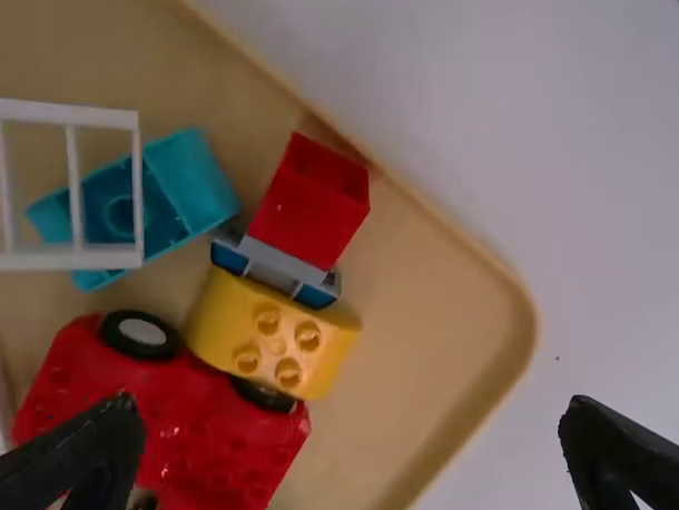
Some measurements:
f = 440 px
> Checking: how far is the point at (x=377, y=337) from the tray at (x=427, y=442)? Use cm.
6.2 centimeters.
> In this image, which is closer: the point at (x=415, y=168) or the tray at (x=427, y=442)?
The point at (x=415, y=168).
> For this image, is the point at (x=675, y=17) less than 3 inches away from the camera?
No.
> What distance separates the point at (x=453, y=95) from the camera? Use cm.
17.2 centimeters.
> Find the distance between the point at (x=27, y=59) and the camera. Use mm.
147 millimeters.
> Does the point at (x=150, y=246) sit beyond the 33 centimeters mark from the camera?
No.
